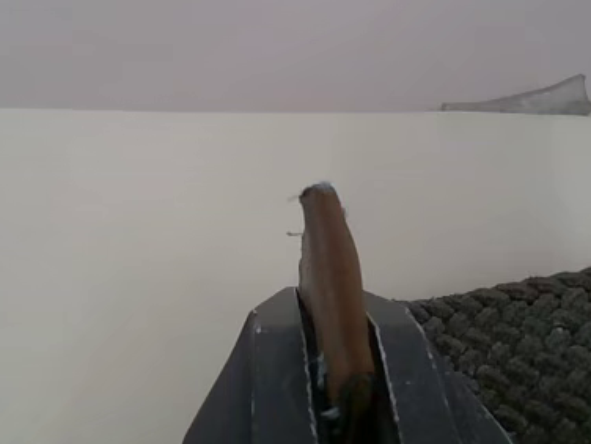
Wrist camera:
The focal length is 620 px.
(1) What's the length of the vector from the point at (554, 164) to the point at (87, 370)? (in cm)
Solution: 10.8 centimetres.
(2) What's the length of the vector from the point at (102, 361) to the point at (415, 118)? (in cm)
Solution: 9.5 centimetres.
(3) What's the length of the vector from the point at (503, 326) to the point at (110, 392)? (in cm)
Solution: 6.7 centimetres.
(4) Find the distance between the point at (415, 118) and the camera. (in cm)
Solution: 15.7 centimetres.
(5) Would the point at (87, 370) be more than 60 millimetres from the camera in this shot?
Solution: Yes.
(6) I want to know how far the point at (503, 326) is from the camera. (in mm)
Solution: 96 millimetres.
